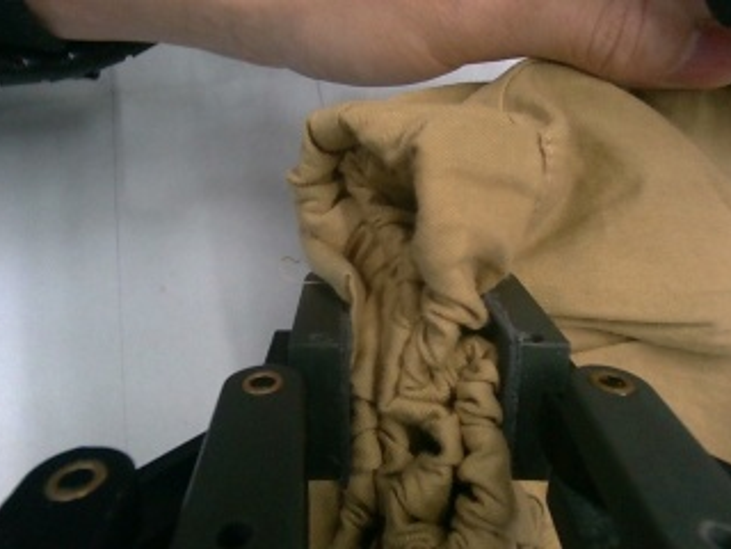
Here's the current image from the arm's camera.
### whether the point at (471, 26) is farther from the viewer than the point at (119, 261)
no

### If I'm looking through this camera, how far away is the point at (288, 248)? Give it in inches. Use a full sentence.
Seen from the camera, the point at (288, 248) lies at a depth of 7.7 inches.

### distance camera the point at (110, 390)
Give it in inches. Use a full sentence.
The camera is separated from the point at (110, 390) by 6.7 inches.

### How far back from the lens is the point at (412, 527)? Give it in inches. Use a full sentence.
The point at (412, 527) is at a depth of 3.2 inches.

